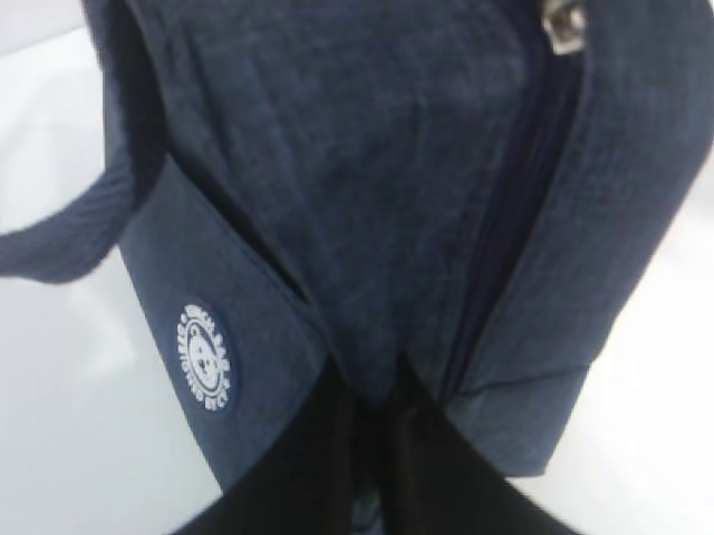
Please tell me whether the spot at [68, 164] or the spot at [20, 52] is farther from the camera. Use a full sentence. Comparing the spot at [20, 52] and the spot at [68, 164], the more distant object is the spot at [20, 52].
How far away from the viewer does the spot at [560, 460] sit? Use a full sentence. The distance from the camera to the spot at [560, 460] comes out to 0.240 meters.
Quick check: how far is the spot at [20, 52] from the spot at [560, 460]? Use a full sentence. Going straight from the spot at [20, 52] to the spot at [560, 460] covers 0.446 meters.
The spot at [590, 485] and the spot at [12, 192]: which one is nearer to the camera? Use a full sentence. The spot at [590, 485] and the spot at [12, 192] differ in depth, and the closer of them is the spot at [590, 485].
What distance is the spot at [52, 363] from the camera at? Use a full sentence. Relative to the camera, the spot at [52, 363] sits at a depth of 0.264 meters.
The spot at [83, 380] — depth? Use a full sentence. From the look of it, the spot at [83, 380] is 0.259 meters from the camera.
